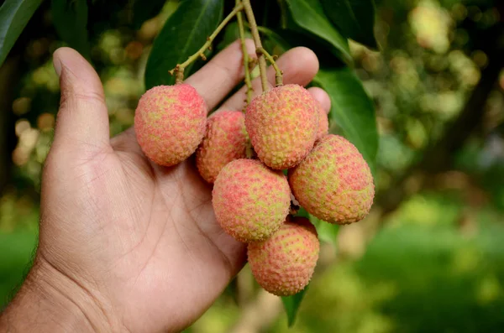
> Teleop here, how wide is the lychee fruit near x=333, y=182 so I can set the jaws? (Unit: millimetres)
About 34 mm.
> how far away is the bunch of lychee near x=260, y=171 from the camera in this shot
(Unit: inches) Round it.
About 13 in.
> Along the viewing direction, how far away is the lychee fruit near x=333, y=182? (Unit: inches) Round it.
About 13 in.
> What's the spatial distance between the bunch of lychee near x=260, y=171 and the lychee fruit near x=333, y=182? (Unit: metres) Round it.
About 0.03 m.
